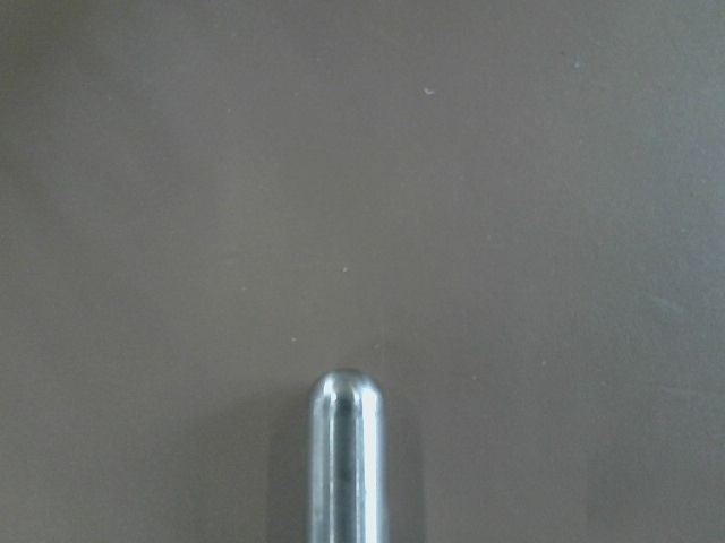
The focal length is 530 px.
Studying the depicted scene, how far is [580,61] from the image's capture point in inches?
7.10

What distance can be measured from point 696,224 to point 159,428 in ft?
0.613

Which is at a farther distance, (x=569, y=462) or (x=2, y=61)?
(x=2, y=61)

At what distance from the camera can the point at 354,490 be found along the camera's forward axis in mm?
149

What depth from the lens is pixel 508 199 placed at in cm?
17.5

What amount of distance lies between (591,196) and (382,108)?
2.99 inches

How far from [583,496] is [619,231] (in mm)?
85

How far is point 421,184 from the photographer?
17.7 centimetres

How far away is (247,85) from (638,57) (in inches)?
5.30

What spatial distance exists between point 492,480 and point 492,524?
1.3cm

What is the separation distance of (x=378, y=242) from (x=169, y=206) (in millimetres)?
72

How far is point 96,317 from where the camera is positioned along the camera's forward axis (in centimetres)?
17.4

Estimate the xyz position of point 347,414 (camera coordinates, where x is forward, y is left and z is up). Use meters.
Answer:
(0.154, 0.005, -0.041)

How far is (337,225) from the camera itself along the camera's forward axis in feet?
0.576

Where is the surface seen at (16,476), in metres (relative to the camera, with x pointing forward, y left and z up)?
(0.168, 0.111, -0.065)

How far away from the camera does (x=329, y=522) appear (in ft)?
0.484

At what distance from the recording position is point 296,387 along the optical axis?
17.0 cm

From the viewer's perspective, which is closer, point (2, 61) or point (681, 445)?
point (681, 445)

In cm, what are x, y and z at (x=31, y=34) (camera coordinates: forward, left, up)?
(18.7, 11.9, 8.6)

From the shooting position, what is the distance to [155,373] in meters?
0.171
